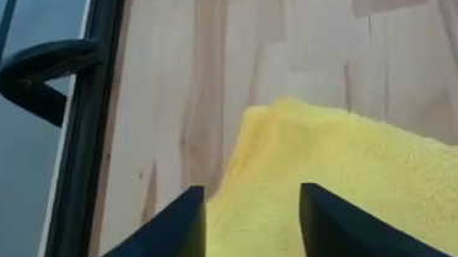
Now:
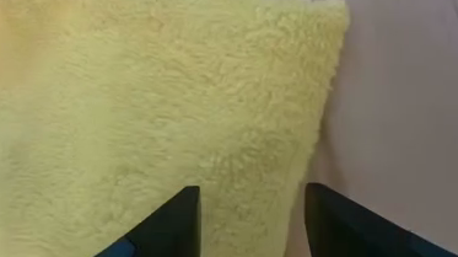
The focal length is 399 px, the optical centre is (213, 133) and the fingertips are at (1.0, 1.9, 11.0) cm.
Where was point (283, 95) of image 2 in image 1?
out of view
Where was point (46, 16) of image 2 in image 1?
[315, 139]
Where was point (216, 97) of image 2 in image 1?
out of view
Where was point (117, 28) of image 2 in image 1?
[375, 160]
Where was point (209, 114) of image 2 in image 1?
out of view
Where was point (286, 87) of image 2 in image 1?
out of view
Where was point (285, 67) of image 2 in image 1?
out of view
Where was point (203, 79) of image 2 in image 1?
[452, 215]
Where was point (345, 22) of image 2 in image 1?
out of view
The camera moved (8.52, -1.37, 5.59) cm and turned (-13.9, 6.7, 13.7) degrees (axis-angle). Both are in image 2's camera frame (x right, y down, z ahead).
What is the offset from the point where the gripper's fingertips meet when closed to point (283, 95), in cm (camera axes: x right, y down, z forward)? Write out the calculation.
In image 1: out of view, so can't triangulate
Depth by eye ≈ 12.6 cm
Right of the camera = (x - centre x) * depth / focal length = (283 - 213) * 12.6 / 399 = 2.2 cm
Down from the camera = (y - centre y) * depth / focal length = (95 - 133) * 12.6 / 399 = -1.2 cm
Offset = (right, down, depth) - fingertips = (2.2, -1.2, 12.6) - (1.0, 1.9, 11.0) = (1.2, -3.1, 1.6) cm
Would closing now pinch that exact spot? no
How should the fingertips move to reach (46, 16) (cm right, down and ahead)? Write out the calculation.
In image 1: (315, 139)
Lens distortion: small
With the camera's turn undone = (315, 139) rotated by (13.9, -6.7, -13.7) degrees = (256, 23)
Disparity in x = 256 - 46 = 210 px
Pixels from centre = 256 - 213 = 43 px
Depth = (focal length * move right - pixels from centre * move ahead) / disparity = (399 * 8.52 - 43 * 5.59) / 210 = (3399.48 - 240.37) / 210 = 3159.11 / 210 = 15.0 cm
Right of the camera = (x - centre x) * depth / focal length = (46 - 213) * 15.0 / 399 = -6.3 cm
Down from the camera = (y - centre y) * depth / focal length = (16 - 133) * 15.0 / 399 = -4.4 cm
Offset = (right, down, depth) - fingertips = (-6.3, -4.4, 15.0) - (1.0, 1.9, 11.0) = (-7.3, -6.3, 4.0) cm
Would closing now pinch that exact spot? no
